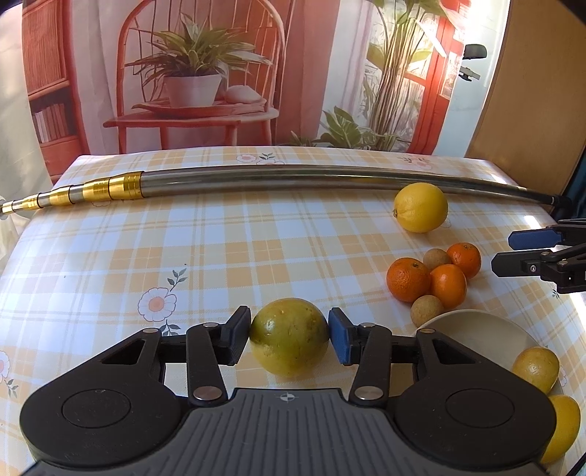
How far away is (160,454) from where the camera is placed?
0.037 metres

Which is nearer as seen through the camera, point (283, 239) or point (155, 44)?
point (283, 239)

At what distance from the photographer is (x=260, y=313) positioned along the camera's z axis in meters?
0.142

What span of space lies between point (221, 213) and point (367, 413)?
23.8 centimetres

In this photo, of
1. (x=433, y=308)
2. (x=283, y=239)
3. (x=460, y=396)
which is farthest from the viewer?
(x=283, y=239)

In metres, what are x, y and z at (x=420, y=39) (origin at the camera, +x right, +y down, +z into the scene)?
(0.341, -0.535, 0.488)

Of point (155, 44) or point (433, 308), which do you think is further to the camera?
point (155, 44)

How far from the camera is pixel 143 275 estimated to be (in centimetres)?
20.1

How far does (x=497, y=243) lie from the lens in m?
0.283

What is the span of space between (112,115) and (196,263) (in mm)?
607

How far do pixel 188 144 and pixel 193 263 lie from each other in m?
0.549

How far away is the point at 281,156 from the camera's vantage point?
0.371 metres

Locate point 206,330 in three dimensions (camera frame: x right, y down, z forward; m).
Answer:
(-0.031, 0.031, 0.098)

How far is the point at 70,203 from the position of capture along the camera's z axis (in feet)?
0.807

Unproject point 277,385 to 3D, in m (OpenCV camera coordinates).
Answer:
(-0.006, 0.086, 0.155)

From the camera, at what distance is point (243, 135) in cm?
66.1

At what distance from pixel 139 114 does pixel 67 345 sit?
2.037ft

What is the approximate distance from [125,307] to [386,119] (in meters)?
0.739

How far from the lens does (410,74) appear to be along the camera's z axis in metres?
0.565

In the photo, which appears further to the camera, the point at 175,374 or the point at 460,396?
the point at 175,374

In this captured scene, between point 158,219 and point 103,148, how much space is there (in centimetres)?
56.3

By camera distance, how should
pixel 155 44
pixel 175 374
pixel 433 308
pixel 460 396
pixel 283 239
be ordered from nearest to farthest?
pixel 460 396, pixel 175 374, pixel 433 308, pixel 283 239, pixel 155 44

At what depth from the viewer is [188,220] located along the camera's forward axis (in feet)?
0.828
